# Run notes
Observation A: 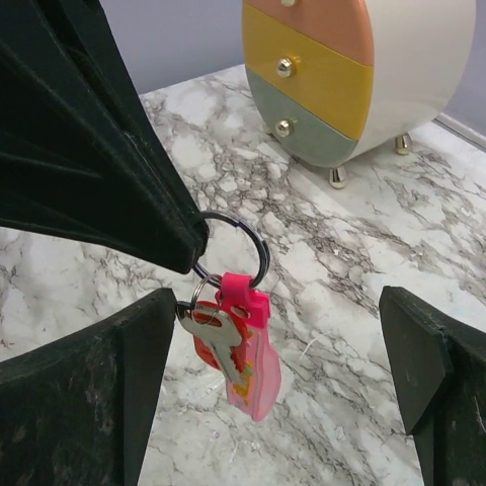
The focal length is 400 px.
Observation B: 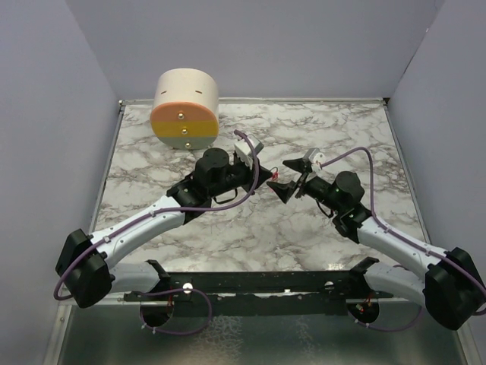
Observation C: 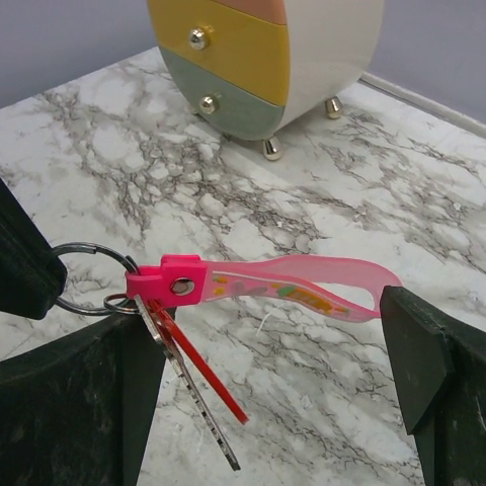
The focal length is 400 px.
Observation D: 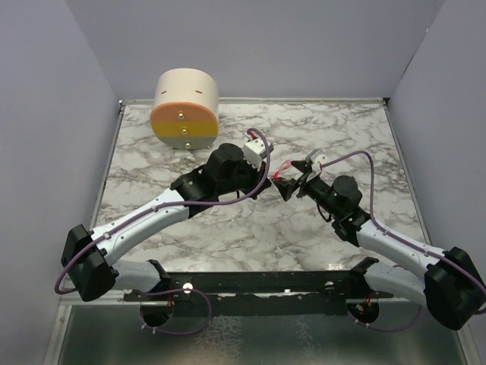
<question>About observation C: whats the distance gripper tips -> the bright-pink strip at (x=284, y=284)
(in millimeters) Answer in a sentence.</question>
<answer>The distance separating the bright-pink strip at (x=284, y=284) from the fingertips is 11 mm.</answer>
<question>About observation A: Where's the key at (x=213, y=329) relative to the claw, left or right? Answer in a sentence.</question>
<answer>With respect to the fingers, the key at (x=213, y=329) is located on the left.</answer>
